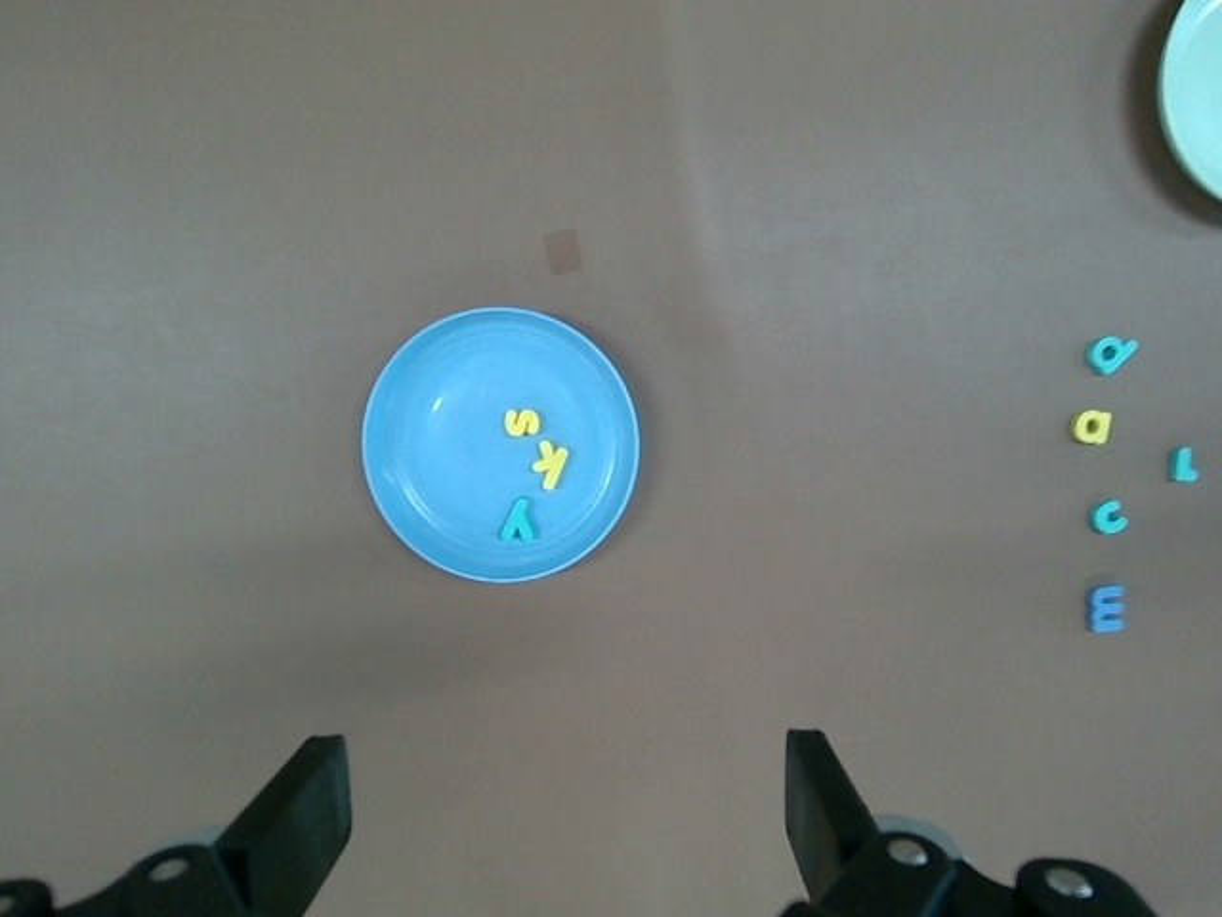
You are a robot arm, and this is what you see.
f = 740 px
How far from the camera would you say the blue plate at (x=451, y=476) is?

I'd say 21.7 in.

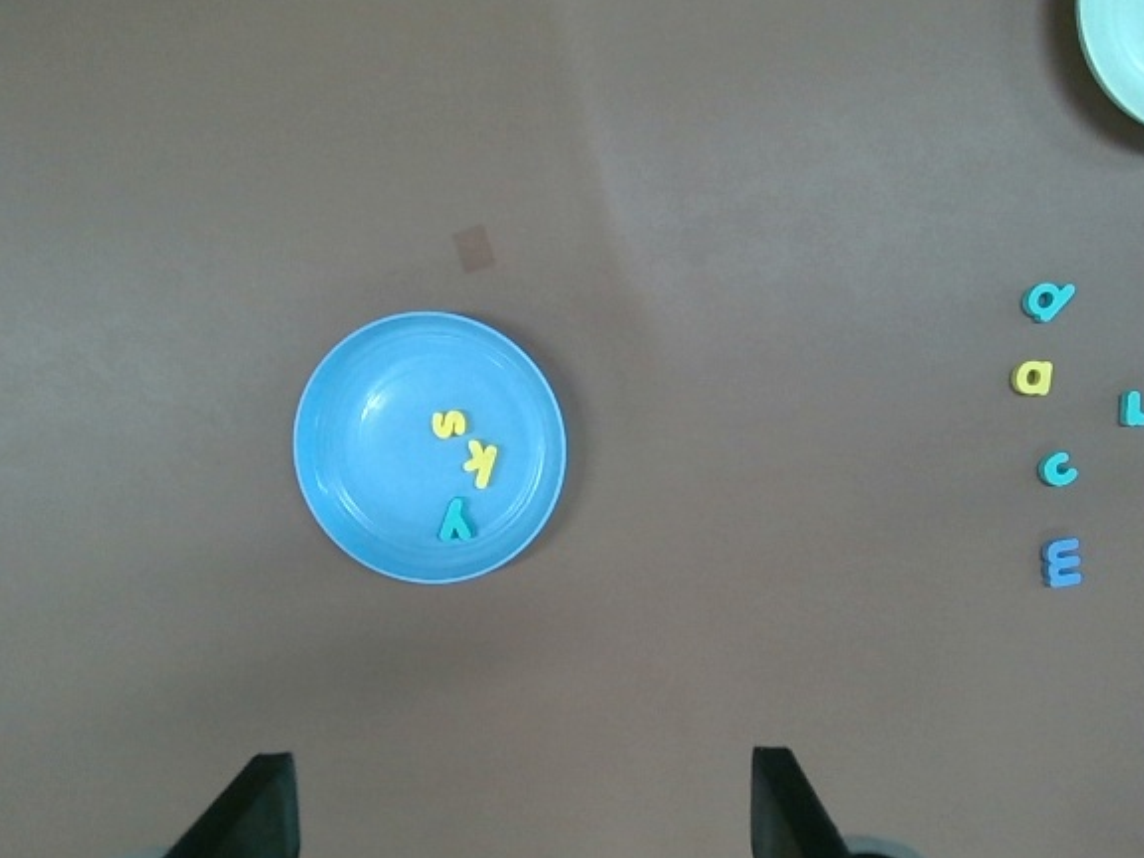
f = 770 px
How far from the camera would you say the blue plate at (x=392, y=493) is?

I'd say 22.8 in.

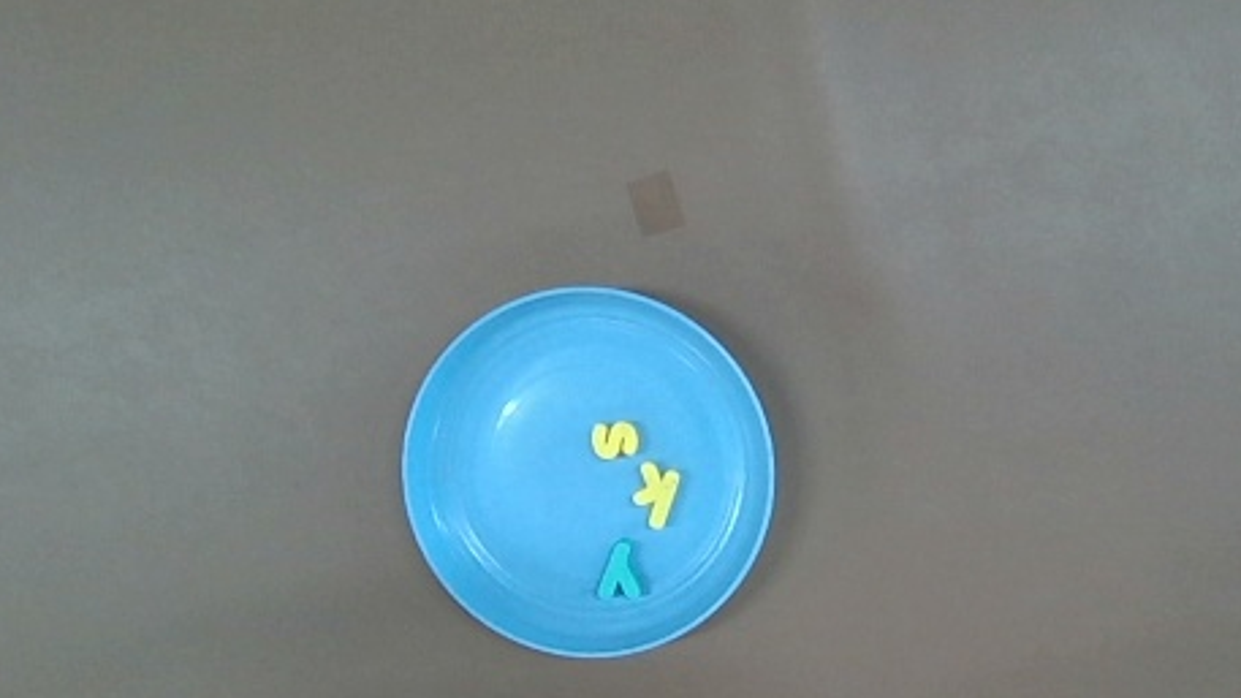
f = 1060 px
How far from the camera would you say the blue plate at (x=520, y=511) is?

I'd say 22.8 in.

